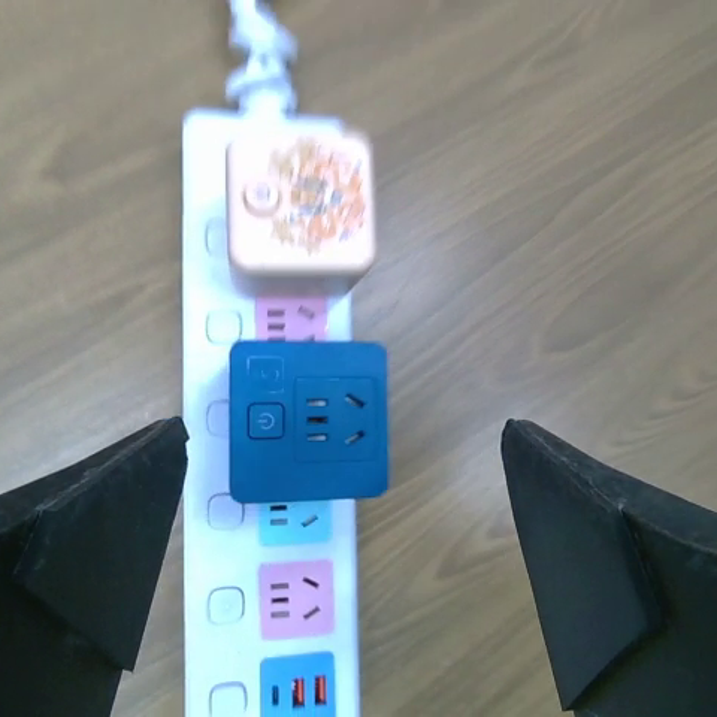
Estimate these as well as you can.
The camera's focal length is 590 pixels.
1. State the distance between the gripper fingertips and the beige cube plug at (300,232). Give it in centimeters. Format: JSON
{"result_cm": 10}
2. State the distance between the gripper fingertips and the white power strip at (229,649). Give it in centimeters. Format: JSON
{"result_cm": 16}
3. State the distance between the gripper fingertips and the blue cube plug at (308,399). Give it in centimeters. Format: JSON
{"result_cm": 6}
